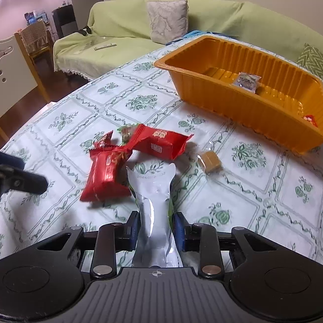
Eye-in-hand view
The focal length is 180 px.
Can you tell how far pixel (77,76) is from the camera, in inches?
78.2 inches from the camera.
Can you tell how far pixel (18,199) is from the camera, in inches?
7.2 inches from the camera.
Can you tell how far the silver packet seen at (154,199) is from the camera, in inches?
5.5 inches from the camera.
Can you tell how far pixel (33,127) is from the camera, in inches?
10.1 inches from the camera.
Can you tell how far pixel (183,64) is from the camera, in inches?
11.0 inches from the camera.
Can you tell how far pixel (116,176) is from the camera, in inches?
6.8 inches from the camera.
